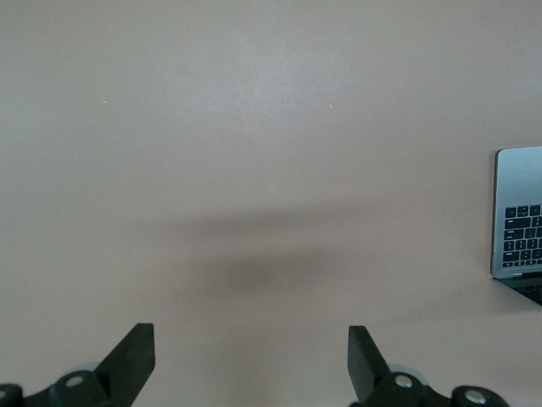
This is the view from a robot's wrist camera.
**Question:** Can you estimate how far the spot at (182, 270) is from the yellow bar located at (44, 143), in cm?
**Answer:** Yellow bar not found.

**Question:** depth of the laptop
[cm]
**Answer:** Around 51.3 centimetres.

